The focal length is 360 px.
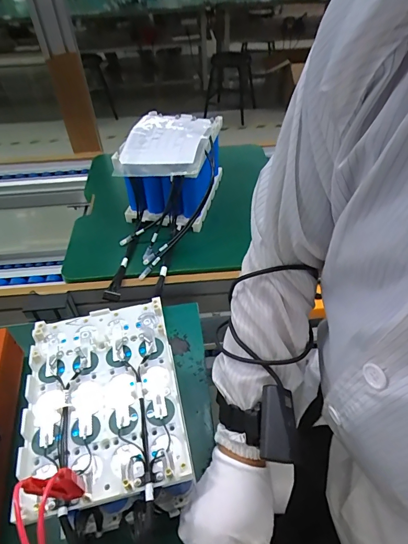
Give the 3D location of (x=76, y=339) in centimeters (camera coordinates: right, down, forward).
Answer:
(-17.3, 9.1, 48.3)

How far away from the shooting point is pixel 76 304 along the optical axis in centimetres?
72.9

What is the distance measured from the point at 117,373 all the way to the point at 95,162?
2.553 ft

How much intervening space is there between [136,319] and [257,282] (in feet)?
0.660

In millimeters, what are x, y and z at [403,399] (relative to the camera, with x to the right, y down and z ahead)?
(140, 90, 250)

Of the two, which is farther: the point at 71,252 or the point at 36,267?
the point at 36,267

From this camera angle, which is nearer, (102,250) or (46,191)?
(102,250)

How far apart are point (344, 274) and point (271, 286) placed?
10.1 cm

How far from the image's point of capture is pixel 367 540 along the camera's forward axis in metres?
0.448

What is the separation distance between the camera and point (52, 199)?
1063 millimetres

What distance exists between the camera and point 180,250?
748 mm

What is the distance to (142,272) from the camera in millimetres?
710

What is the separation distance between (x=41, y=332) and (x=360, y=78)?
0.459 meters

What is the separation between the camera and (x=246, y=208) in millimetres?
1007

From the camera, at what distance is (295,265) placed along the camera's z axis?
384 millimetres

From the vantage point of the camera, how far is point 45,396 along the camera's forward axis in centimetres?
42.9

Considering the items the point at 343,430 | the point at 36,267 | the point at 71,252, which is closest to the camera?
the point at 343,430

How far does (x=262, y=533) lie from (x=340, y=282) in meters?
0.246

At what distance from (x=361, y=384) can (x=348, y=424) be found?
0.226 ft

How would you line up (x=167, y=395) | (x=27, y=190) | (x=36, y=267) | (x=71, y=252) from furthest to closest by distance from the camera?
(x=36, y=267) → (x=27, y=190) → (x=71, y=252) → (x=167, y=395)

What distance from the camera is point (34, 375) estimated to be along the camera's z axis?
44.6 centimetres

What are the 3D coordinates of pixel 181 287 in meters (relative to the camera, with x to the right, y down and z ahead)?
(-0.044, 0.031, 0.710)

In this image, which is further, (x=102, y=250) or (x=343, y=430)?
(x=102, y=250)
